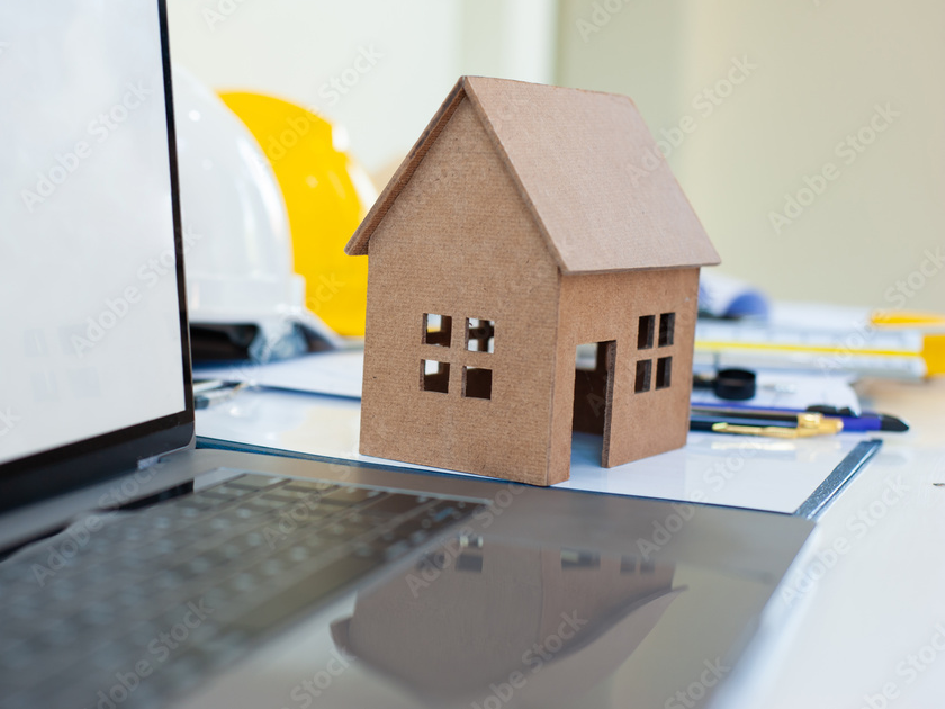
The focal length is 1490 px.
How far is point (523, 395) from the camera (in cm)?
53.1
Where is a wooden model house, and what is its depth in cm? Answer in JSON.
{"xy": [529, 287], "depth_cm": 52.7}
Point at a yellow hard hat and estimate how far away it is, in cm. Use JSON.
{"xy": [316, 202], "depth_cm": 83.2}
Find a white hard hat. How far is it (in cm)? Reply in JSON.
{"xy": [235, 238], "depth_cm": 72.0}
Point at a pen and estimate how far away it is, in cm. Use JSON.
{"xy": [812, 409], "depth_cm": 64.3}
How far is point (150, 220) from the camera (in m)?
0.56
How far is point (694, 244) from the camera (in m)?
0.59
